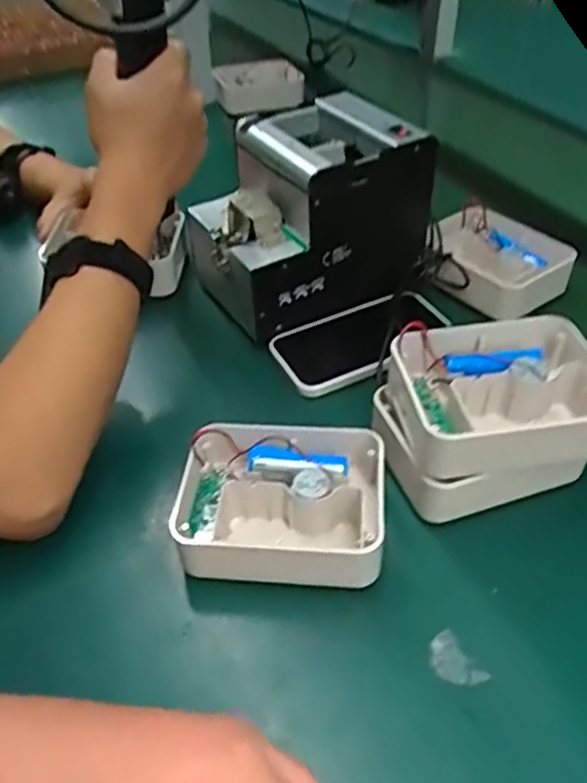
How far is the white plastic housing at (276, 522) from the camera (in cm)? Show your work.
Endpoints: (169, 515), (385, 515)
True size ≈ 14.0 cm
Apparent size = 385 - 169 = 216 px
Focal length ≈ 660 px
Distance from the camera = focal length · true size / apparent size = 660 · 14.0 / 216 = 42.8 cm
